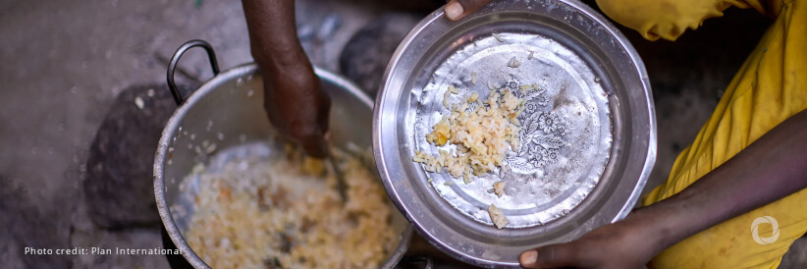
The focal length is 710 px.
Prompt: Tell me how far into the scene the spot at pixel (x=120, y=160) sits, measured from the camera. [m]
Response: The spot at pixel (x=120, y=160) sits about 1.008 meters away.

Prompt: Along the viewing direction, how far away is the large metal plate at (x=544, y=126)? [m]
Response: About 0.758 meters.

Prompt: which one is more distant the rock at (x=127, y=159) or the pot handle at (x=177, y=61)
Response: the rock

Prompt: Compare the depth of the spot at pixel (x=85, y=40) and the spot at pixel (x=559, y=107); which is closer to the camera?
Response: It's the spot at pixel (x=559, y=107).

